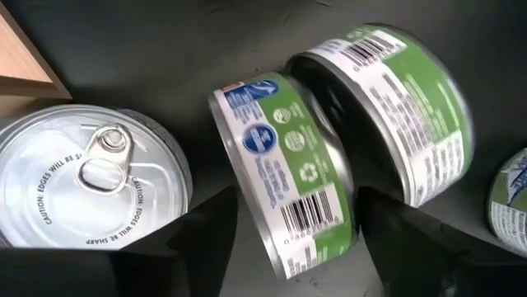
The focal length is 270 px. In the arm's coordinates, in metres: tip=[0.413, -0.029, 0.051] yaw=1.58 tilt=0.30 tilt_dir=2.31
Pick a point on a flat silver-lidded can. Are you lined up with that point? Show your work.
Flat silver-lidded can: pixel (86, 176)
Going straight down, the gripper lands at: (290, 197)
Gap right in the image ≈ -0.086 m
Gap up in the image ≈ 0.007 m
Image right, in the arm's axes = (cos(yaw), sin(yaw)) = (cos(1.58), sin(1.58)) = (-0.009, 1.000)
Image up, in the arm's axes = (-sin(yaw), cos(yaw)) = (-1.000, -0.009)
Move = gap right × image right + gap up × image up = -0.086 × (-0.009, 1.000) + 0.007 × (-1.000, -0.009) = (-0.006, -0.086) m
Goal = tip + move = (0.413, -0.029) + (-0.006, -0.086) = (0.407, -0.115) m
Length of the move = √((-0.006)² + (-0.086)²) = 0.086 m
Lined up (within 0.02 m)? 0.086 ≥ 0.02, so no
